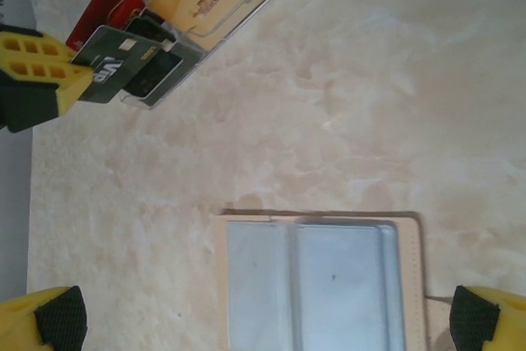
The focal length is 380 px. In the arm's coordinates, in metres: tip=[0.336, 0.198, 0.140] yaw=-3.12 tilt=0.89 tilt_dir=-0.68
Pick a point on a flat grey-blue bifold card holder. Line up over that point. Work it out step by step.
Flat grey-blue bifold card holder: at (318, 299)
Spot straight below the gripper: (446, 246)
Offset right in the image: about -0.074 m
Offset up in the image: about -0.038 m
Image right, in the arm's axes = (cos(yaw), sin(yaw)) = (cos(-3.12), sin(-3.12)) = (-1.000, -0.022)
Image up, in the arm's axes = (-sin(yaw), cos(yaw)) = (0.022, -1.000)
Move = offset right * image right + offset up * image up = -0.074 * (-1.000, -0.022) + (-0.038) * (0.022, -1.000) = (0.073, 0.040) m
New position = tip + move = (0.336, 0.198) + (0.073, 0.040) = (0.409, 0.238) m
Length of the move = sqrt(0.073^2 + 0.040^2) = 0.083 m
Lined up already (within 0.02 m)? 0.083 >= 0.02, so no
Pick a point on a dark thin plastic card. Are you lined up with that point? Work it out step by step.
Dark thin plastic card: at (116, 62)
Spot straight below the gripper: (446, 246)
Offset right in the image: about -0.215 m
Offset up in the image: about 0.128 m
Image right, in the arm's axes = (cos(yaw), sin(yaw)) = (cos(-3.12), sin(-3.12)) = (-1.000, -0.022)
Image up, in the arm's axes = (-sin(yaw), cos(yaw)) = (0.022, -1.000)
Move = offset right * image right + offset up * image up = -0.215 * (-1.000, -0.022) + 0.128 * (0.022, -1.000) = (0.218, -0.123) m
New position = tip + move = (0.336, 0.198) + (0.218, -0.123) = (0.554, 0.075) m
Length of the move = sqrt(0.218^2 + (-0.123)^2) = 0.250 m
Lined up (within 0.02 m)? 0.250 >= 0.02, so no
